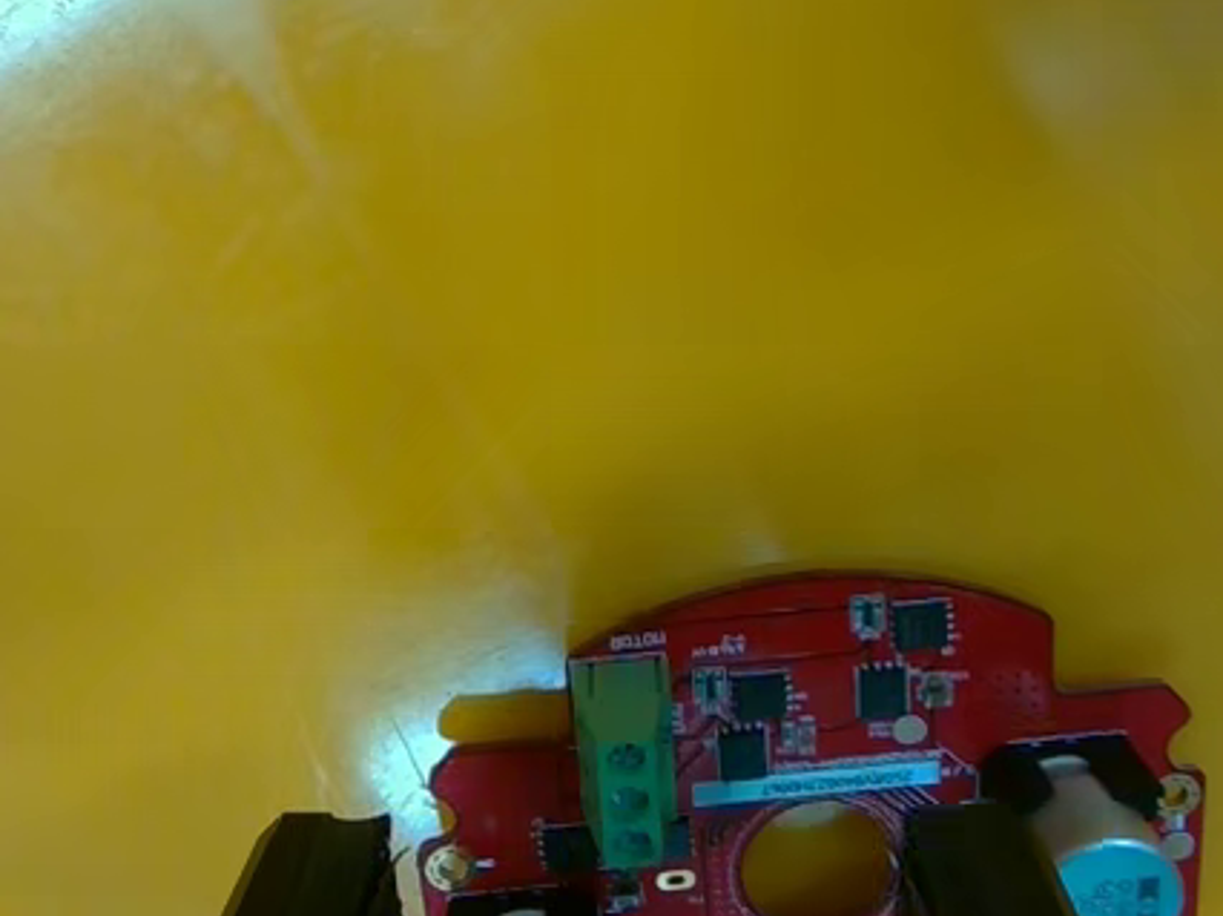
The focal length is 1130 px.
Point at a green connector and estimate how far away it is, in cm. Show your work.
Pixel: (618, 719)
Endpoints: (616, 660), (639, 869)
Apparent size = sqrt((639 - 616)^2 + (869 - 660)^2) = 210 px
True size: about 2.0 cm
Depth = focal length * true size / apparent size = 1130 * 2.0 / 210 = 10.8 cm
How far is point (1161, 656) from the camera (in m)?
0.13
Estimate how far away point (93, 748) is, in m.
0.13
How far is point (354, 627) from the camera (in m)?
0.12
